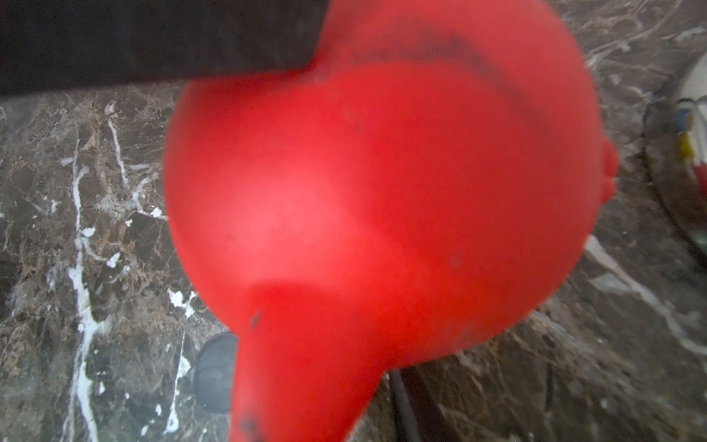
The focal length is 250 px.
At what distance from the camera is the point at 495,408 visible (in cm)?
10.0

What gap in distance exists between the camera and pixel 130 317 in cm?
15.0

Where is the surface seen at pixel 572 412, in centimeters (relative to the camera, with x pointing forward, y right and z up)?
(9.5, 8.5, -6.9)

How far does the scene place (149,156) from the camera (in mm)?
195

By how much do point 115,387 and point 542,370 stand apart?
0.703 ft

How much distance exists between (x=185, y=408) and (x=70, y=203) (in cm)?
18.7

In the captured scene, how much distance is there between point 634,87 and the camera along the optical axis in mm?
132

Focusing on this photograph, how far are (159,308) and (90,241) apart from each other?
0.09 meters

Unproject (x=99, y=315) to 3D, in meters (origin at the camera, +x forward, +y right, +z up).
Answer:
(0.155, -0.159, -0.056)

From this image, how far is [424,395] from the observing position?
0.07 metres

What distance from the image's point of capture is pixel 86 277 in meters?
0.17

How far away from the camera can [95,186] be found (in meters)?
0.20

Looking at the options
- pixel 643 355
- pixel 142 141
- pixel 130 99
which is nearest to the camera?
pixel 643 355

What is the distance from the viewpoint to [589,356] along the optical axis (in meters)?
0.10

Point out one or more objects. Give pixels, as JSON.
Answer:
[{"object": "red piggy bank", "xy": [382, 210]}]

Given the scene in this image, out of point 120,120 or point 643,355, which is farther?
point 120,120

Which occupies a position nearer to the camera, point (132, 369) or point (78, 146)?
point (132, 369)

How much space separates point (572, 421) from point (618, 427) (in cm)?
1.5
